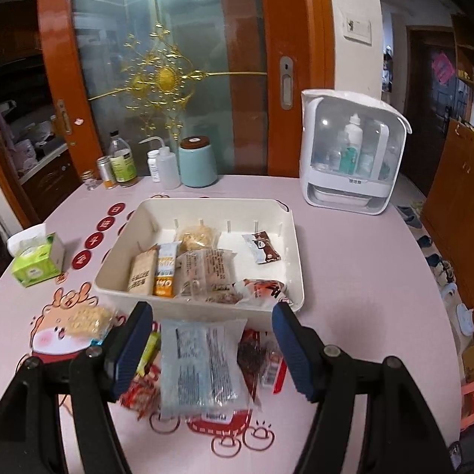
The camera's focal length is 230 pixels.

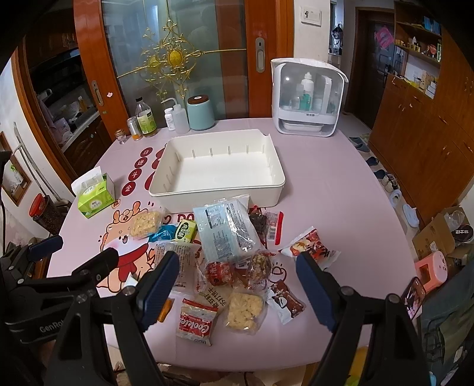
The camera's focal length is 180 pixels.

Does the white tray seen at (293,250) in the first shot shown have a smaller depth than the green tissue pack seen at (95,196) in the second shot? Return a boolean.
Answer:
true
